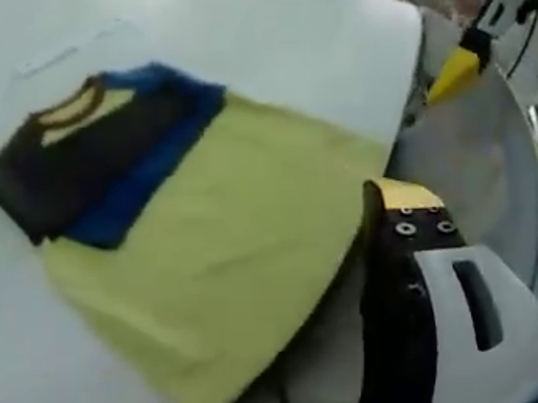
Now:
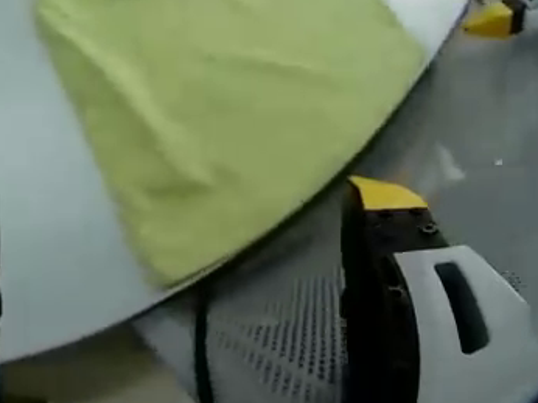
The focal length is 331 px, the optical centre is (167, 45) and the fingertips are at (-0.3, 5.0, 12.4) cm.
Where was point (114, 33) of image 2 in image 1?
[114, 287]
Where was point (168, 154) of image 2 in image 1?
[178, 351]
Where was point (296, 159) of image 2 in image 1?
[273, 318]
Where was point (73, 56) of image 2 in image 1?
[93, 312]
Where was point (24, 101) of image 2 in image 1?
[74, 347]
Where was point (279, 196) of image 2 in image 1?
[266, 347]
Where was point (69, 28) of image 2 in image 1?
[82, 296]
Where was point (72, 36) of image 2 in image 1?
[86, 302]
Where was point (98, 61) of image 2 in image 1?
[111, 311]
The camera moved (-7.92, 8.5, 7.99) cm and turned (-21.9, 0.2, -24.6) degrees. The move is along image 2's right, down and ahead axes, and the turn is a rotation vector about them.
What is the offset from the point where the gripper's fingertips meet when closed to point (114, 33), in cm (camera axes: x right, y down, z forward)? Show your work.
Match in image 1: (114, 287)
Lens distortion: too large to triangulate
Depth ≈ 21.5 cm
Right of the camera = (x - centre x) × depth / focal length = (114 - 167) × 21.5 / 331 = -3.4 cm
Down from the camera = (y - centre y) × depth / focal length = (33 - 45) × 21.5 / 331 = -0.8 cm
From the fingertips = (right, down, depth) - fingertips = (-3.4, -0.8, 21.5) - (-0.3, 5.0, 12.4) = (-3.1, -5.8, 9.1) cm
Would closing now pinch that exact spot? no
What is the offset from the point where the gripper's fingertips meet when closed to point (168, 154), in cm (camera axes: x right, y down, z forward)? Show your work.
Match in image 1: (178, 351)
Lens distortion: too large to triangulate
Depth ≈ 17.4 cm
Right of the camera ≈ 0.1 cm
Down from the camera ≈ 6.0 cm
From the fingertips = (right, down, depth) - fingertips = (0.1, 6.0, 17.4) - (-0.3, 5.0, 12.4) = (0.4, 1.0, 5.0) cm
Would closing now pinch that exact spot? no
